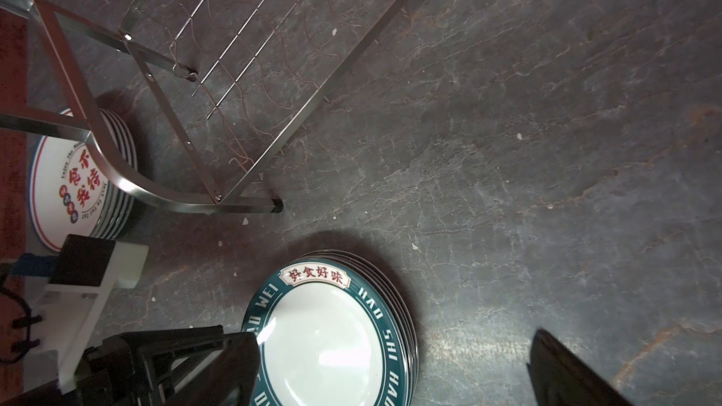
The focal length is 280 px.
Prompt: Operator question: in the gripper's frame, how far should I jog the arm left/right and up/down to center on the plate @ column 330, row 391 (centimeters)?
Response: 6.2 centimeters to the left; 20.8 centimeters down

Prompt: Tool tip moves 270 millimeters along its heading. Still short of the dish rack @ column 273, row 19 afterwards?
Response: Yes

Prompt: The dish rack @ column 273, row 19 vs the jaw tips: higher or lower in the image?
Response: Higher

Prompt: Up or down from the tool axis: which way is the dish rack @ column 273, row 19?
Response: Up

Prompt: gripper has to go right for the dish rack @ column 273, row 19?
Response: No

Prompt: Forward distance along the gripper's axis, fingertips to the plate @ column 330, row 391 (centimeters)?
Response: Around 10.7 centimeters

